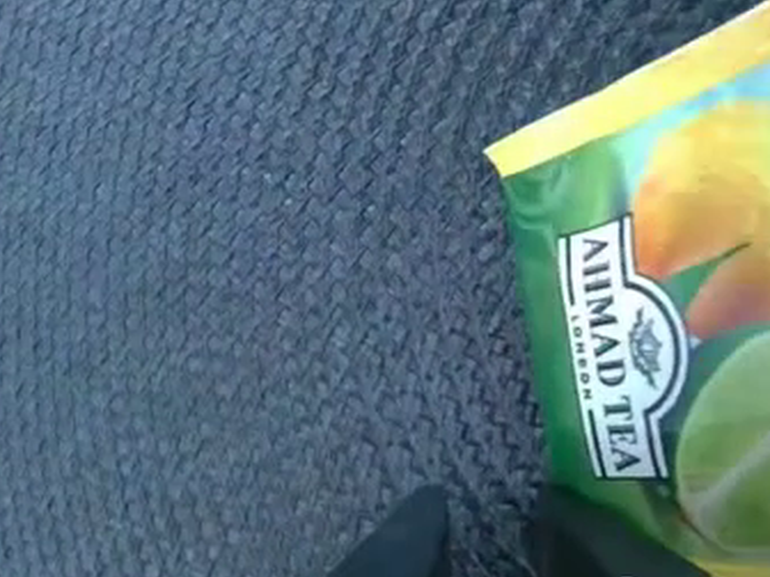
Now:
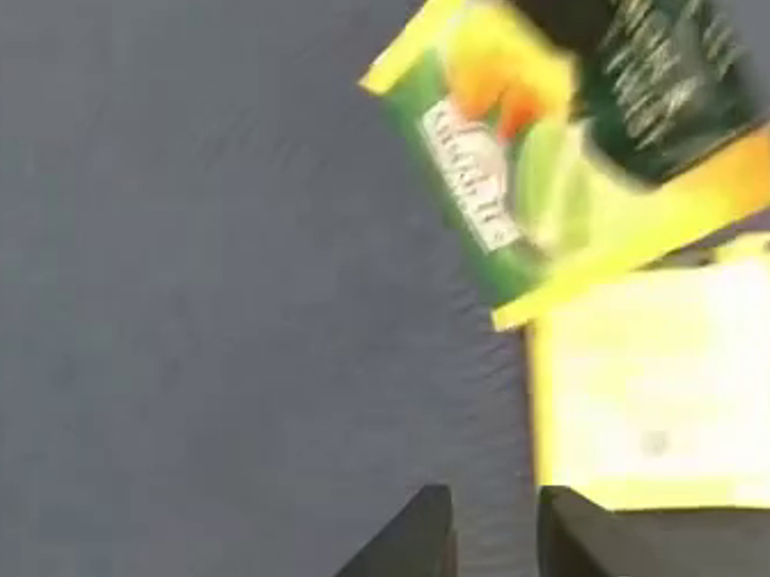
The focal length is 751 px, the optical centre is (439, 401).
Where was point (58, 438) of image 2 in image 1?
[144, 574]
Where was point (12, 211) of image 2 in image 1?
[78, 160]
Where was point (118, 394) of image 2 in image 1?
[237, 509]
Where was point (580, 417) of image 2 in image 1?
out of view
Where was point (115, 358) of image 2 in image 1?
[234, 439]
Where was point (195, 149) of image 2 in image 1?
[381, 21]
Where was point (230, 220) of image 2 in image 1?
[447, 168]
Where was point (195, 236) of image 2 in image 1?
[379, 203]
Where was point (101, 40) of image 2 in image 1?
out of view
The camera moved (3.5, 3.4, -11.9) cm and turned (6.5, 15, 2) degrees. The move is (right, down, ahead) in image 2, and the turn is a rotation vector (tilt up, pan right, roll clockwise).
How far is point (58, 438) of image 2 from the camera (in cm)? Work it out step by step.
Match in image 1: (144, 574)
Lens distortion: small
With the camera's turn undone = (144, 574) rotated by (-6.5, -15, -2) degrees = (-124, 719)
Shift in y = 719 - 438 = 281 px
Pixels from centre = 719 - 401 = 318 px
Depth = (focal length · move down - pixels from centre · move ahead) / shift = (751 · 3.4 - 318 · (-11.9)) / 281 = (2553.4 - (-3784.2)) / 281 = 6337.6 / 281 = 22.6 cm
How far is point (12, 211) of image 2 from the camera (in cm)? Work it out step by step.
Match in image 1: (78, 160)
Lens distortion: small
With the camera's turn undone = (78, 160) rotated by (-6.5, -15, -2) degrees = (-197, 234)
Shift in x = -197 - 12 = -209 px
Pixels from centre = -197 - 439 = -636 px
Depth = (focal length · move right - pixels from centre · move ahead) / shift = (751 · 3.5 - (-636) · (-11.9)) / (-209) = (2628.5 - 7568.4) / (-209) = -4939.9 / (-209) = 23.6 cm
